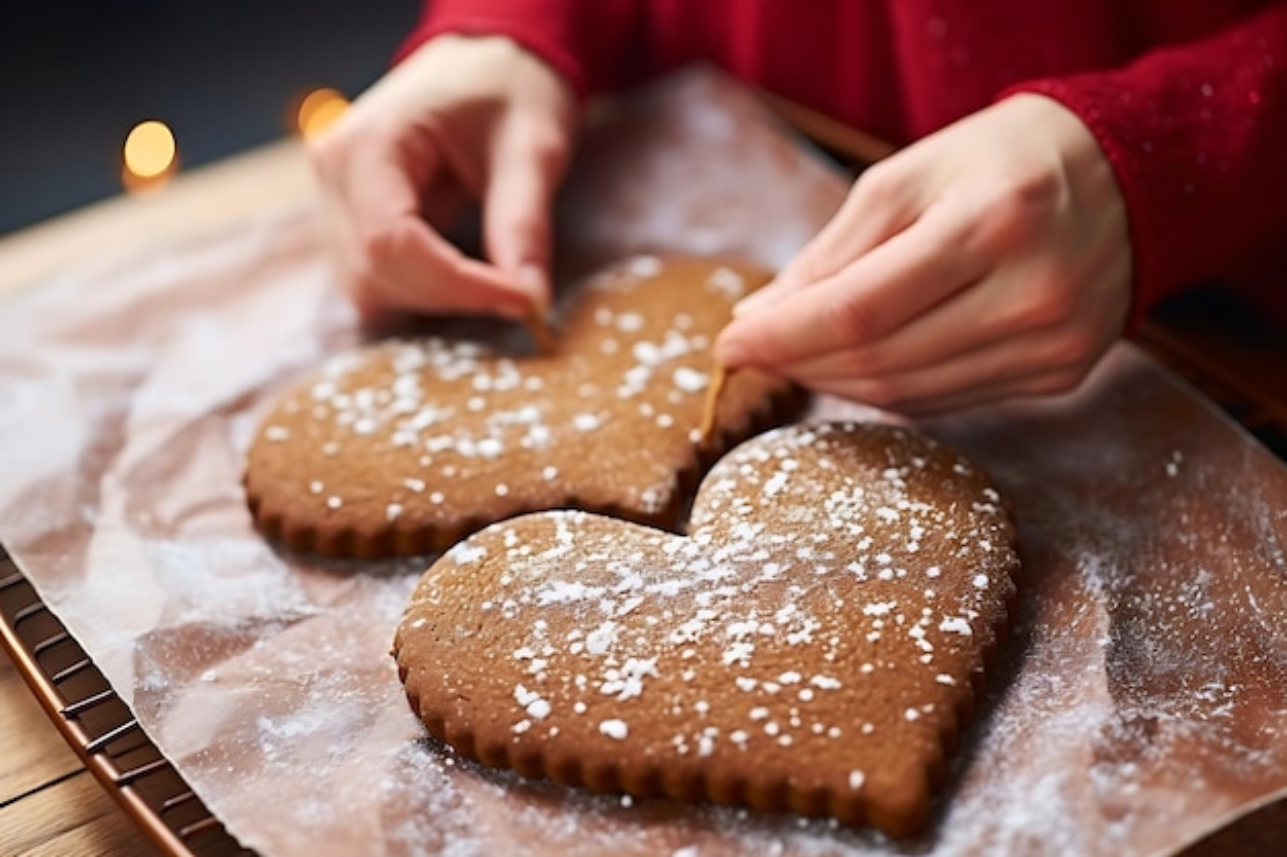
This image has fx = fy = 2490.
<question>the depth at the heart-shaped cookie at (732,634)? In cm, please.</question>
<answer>56.4</answer>
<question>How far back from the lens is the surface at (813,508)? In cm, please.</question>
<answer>60.2</answer>
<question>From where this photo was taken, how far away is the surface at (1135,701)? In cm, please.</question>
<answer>56.3</answer>
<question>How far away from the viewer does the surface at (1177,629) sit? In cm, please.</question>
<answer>58.5</answer>
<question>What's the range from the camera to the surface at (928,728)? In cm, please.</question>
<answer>54.3</answer>
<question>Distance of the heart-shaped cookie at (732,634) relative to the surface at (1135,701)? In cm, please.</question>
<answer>9.2</answer>
